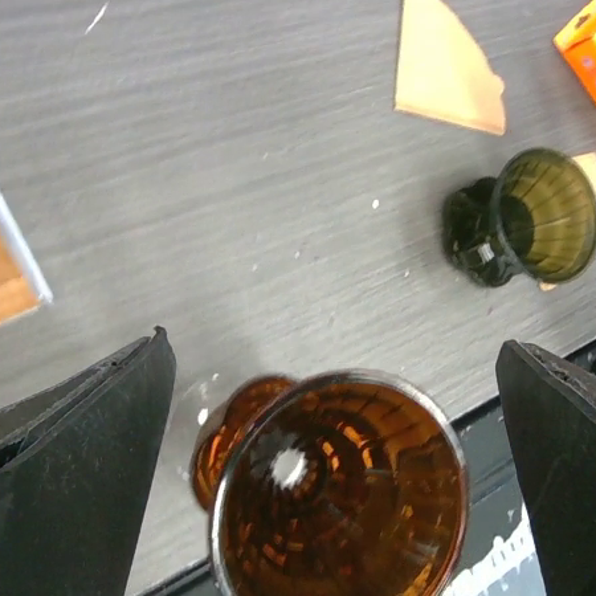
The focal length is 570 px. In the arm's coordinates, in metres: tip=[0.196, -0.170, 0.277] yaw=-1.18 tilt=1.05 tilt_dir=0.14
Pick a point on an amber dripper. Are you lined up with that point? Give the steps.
Amber dripper: at (329, 476)
Spot straight below the gripper: (186, 351)
Offset right in the picture ≈ 0.052 m
Offset up in the picture ≈ -0.063 m
Picture right, in the arm's axes = (cos(yaw), sin(yaw)) = (cos(-1.18), sin(-1.18)) = (0.381, -0.925)
Picture up, in the arm's axes = (-sin(yaw), cos(yaw)) = (0.925, 0.381)
Move = offset right · picture right + offset up · picture up = 0.052 · (0.381, -0.925) + (-0.063) · (0.925, 0.381) = (-0.038, -0.072) m
New position = tip + move = (0.196, -0.170) + (-0.038, -0.072) = (0.158, -0.242) m
Length of the move = √((-0.038)² + (-0.072)²) = 0.081 m
Lined up (within 0.02 m)? 0.081 ≥ 0.02, so no
